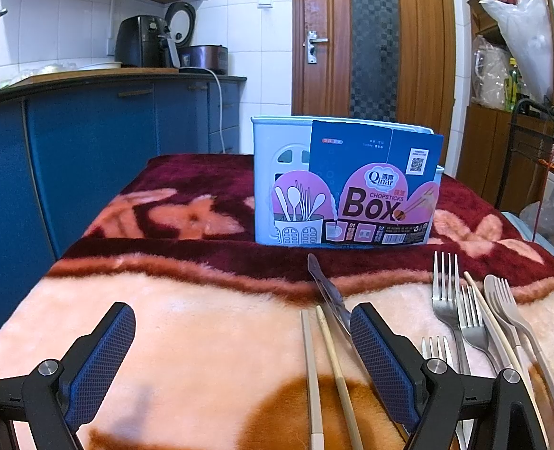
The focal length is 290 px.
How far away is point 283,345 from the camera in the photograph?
0.525 feet

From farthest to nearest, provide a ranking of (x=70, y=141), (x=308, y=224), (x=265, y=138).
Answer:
(x=70, y=141) > (x=308, y=224) > (x=265, y=138)

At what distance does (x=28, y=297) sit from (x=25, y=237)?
0.439m

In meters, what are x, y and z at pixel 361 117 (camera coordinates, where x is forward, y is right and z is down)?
(1.402, 0.448, -0.548)

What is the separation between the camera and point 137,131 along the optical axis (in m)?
0.764

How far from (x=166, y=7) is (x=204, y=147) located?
41.02 inches

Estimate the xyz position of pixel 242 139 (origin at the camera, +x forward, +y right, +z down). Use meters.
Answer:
(1.609, -0.191, -0.488)

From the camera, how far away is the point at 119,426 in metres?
0.100

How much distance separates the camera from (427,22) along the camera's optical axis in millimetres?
1081

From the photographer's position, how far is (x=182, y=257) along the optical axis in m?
0.232

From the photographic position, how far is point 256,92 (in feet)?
4.862

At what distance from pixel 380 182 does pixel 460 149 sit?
136.9 cm

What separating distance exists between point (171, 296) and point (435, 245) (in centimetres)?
25.5

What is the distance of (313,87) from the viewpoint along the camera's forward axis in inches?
54.43

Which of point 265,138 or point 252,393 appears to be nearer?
point 252,393

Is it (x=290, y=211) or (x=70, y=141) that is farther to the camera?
(x=70, y=141)

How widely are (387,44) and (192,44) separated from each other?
1080 millimetres

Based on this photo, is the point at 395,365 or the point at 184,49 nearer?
the point at 395,365

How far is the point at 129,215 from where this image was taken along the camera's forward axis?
0.302m

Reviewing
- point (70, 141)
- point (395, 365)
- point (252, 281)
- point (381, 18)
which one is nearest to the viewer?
point (395, 365)

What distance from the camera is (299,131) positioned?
22.0cm

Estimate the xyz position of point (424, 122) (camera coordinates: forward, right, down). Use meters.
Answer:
(1.324, 0.784, -0.525)

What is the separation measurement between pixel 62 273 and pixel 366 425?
0.805 ft
